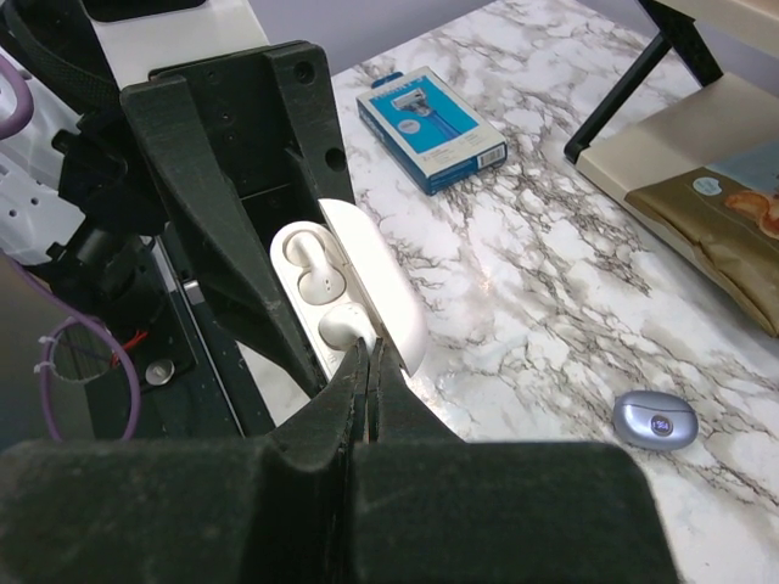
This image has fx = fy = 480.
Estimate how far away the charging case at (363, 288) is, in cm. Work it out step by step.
True span: about 3.8 cm
Endpoints: (299, 319), (402, 270)
Span in the image = sqrt((402 - 299)^2 + (319 - 270)^2) = 114 px
Depth = focal length * true span / span in the image = 480 * 3.8 / 114 = 16.0 cm
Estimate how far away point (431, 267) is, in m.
0.524
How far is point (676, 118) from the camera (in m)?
0.562
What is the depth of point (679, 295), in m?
0.469
